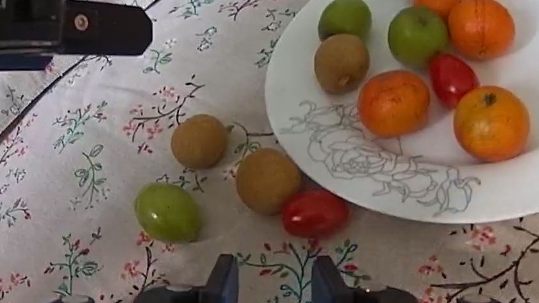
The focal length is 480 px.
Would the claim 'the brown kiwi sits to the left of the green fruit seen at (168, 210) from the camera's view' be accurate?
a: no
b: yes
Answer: a
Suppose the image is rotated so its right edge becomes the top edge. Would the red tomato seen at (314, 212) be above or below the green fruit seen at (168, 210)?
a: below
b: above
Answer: b
